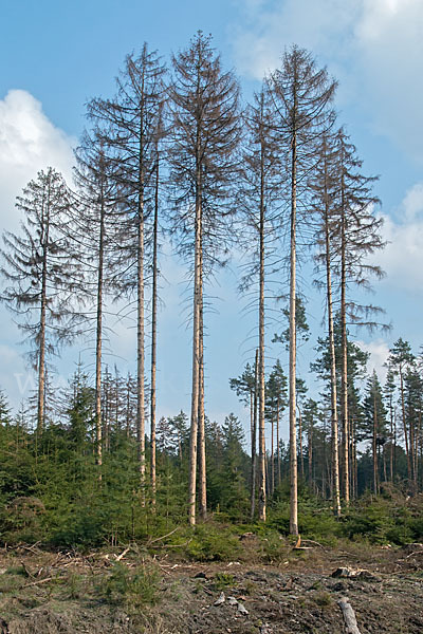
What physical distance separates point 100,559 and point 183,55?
14517 mm

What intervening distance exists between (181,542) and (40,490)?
5257 mm

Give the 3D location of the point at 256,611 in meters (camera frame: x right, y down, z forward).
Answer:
(0.55, 3.64, 6.30)

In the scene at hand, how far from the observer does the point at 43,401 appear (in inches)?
827

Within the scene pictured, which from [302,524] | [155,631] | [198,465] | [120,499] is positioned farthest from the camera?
[198,465]

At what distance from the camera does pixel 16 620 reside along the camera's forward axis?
18.1ft

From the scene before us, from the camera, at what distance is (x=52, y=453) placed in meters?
15.4

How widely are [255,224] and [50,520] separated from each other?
11419 millimetres

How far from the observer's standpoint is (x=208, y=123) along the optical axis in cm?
1602

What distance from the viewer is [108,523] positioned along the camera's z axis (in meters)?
10.1

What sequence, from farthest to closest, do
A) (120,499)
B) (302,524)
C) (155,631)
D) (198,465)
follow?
(198,465) > (302,524) > (120,499) > (155,631)

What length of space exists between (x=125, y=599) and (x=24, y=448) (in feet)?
33.5

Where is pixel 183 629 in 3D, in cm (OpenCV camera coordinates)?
(-32, 359, 586)

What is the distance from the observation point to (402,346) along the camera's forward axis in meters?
42.4

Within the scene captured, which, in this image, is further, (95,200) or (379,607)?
(95,200)

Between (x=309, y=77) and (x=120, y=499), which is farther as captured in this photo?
(x=309, y=77)

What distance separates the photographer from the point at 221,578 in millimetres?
7324

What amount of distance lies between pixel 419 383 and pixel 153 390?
30418 mm

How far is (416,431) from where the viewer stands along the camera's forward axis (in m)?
43.6

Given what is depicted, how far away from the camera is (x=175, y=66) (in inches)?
636

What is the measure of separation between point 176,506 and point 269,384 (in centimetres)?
3055

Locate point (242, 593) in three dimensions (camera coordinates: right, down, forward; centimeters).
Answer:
(42, 372, 686)

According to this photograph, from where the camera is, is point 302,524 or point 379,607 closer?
point 379,607
